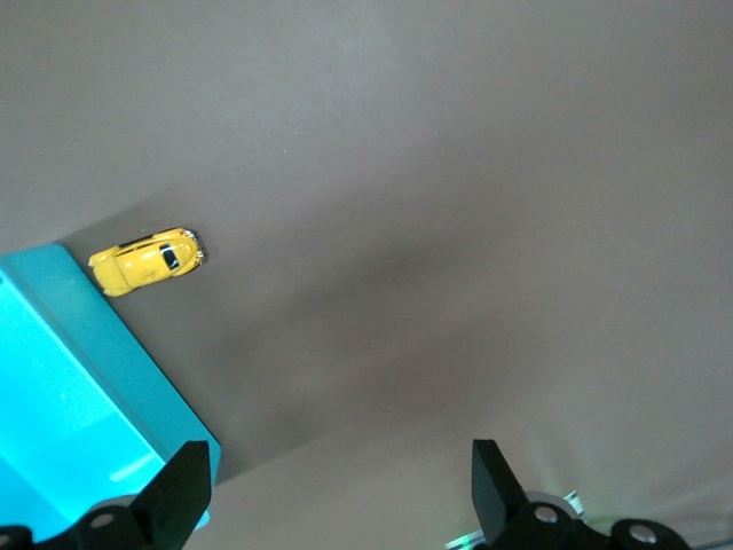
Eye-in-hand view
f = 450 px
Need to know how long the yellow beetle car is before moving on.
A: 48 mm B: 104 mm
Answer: B
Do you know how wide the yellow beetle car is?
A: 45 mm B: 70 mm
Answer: A
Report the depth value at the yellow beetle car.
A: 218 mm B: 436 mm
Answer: B
